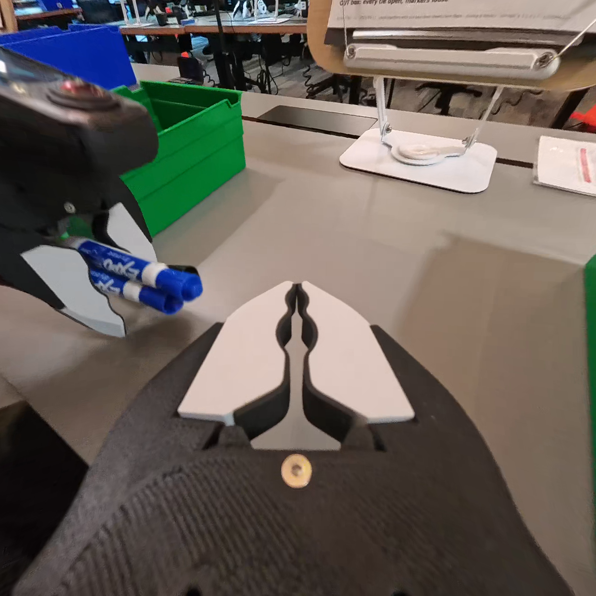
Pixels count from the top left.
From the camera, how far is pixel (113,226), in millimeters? Around 191 mm.
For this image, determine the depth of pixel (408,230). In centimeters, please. Around 31.2 cm.
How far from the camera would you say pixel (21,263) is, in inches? Around 5.8 in.
